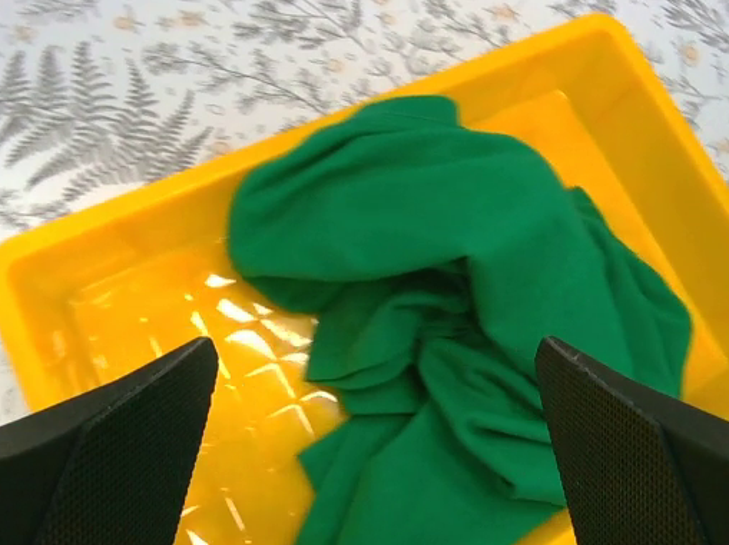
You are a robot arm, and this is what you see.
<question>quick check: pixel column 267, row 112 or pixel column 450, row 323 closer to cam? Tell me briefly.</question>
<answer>Going with pixel column 450, row 323.</answer>
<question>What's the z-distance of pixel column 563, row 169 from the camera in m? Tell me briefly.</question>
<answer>0.369m.</answer>
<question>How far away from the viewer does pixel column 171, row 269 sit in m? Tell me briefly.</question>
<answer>Estimated at 0.320m.</answer>
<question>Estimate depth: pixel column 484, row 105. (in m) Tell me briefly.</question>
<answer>0.349m or so.</answer>
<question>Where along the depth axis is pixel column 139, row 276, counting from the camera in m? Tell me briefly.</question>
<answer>Maybe 0.317m.</answer>
